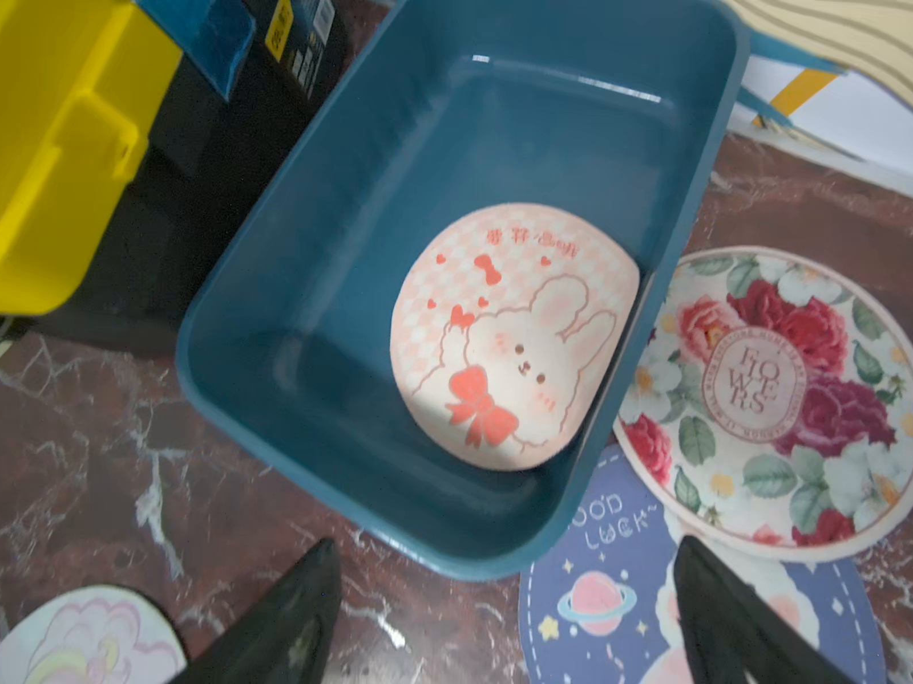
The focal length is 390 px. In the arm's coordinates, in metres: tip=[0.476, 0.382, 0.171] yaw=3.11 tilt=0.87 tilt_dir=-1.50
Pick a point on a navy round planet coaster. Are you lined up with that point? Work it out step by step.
Navy round planet coaster: at (606, 597)
Spot straight below the gripper: (526, 536)
Offset right in the picture ≈ 0.040 m
Offset up in the picture ≈ -0.032 m
Picture right, in the arm's axes = (cos(yaw), sin(yaw)) = (cos(3.11), sin(3.11)) = (-1.000, 0.032)
Picture up, in the arm's axes = (-sin(yaw), cos(yaw)) = (-0.032, -1.000)
Move = offset right × picture right + offset up × picture up = 0.040 × (-1.000, 0.032) + (-0.032) × (-0.032, -1.000) = (-0.039, 0.033) m
Target = tip + move = (0.476, 0.382) + (-0.039, 0.033) = (0.437, 0.415) m
Distance to move = √((-0.039)² + 0.033²) = 0.051 m
Lined up (within 0.02 m)? 0.051 ≥ 0.02, so no
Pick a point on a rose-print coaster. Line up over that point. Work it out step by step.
Rose-print coaster: at (783, 397)
Spot straight below the gripper: (526, 536)
Offset right in the picture ≈ 0.152 m
Offset up in the picture ≈ 0.070 m
Picture right, in the arm's axes = (cos(yaw), sin(yaw)) = (cos(3.11), sin(3.11)) = (-1.000, 0.032)
Picture up, in the arm's axes = (-sin(yaw), cos(yaw)) = (-0.032, -1.000)
Move = offset right × picture right + offset up × picture up = 0.152 × (-1.000, 0.032) + 0.070 × (-0.032, -1.000) = (-0.154, -0.065) m
Target = tip + move = (0.476, 0.382) + (-0.154, -0.065) = (0.322, 0.317) m
Distance to move = √((-0.154)² + (-0.065)²) = 0.167 m
Already lined up (within 0.02 m)? 0.167 ≥ 0.02, so no
